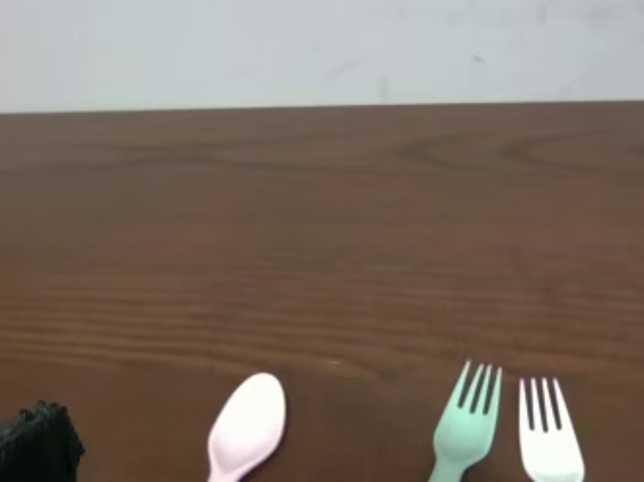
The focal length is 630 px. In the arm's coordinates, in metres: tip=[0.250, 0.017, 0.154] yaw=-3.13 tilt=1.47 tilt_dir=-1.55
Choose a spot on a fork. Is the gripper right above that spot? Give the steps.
Fork: at (551, 457)
Where the gripper would land: below the picture
Gap right in the picture ≈ 0.073 m
Gap up in the picture ≈ 0.114 m
Picture right, in the arm's axes = (cos(yaw), sin(yaw)) = (cos(-3.13), sin(-3.13)) = (-1.000, -0.012)
Picture up, in the arm's axes = (-sin(yaw), cos(yaw)) = (0.012, -1.000)
Move = gap right × picture right + gap up × picture up = 0.073 × (-1.000, -0.012) + 0.114 × (0.012, -1.000) = (-0.072, -0.115) m
Goal = tip + move = (0.250, 0.017) + (-0.072, -0.115) = (0.178, -0.098) m
Length of the move = √((-0.072)² + (-0.115)²) = 0.136 m
Lined up (within 0.02 m)? 0.136 ≥ 0.02, so no
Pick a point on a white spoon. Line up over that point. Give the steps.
White spoon: at (246, 436)
Where the gripper would land: below the picture
Gap right in the picture ≈ -0.063 m
Gap up in the picture ≈ 0.130 m
Picture right, in the arm's axes = (cos(yaw), sin(yaw)) = (cos(-3.13), sin(-3.13)) = (-1.000, -0.012)
Picture up, in the arm's axes = (-sin(yaw), cos(yaw)) = (0.012, -1.000)
Move = gap right × picture right + gap up × picture up = -0.063 × (-1.000, -0.012) + 0.130 × (0.012, -1.000) = (0.065, -0.129) m
Goal = tip + move = (0.250, 0.017) + (0.065, -0.129) = (0.315, -0.112) m
Length of the move = √(0.065² + (-0.129)²) = 0.144 m
Already lined up (within 0.02 m)? 0.144 ≥ 0.02, so no
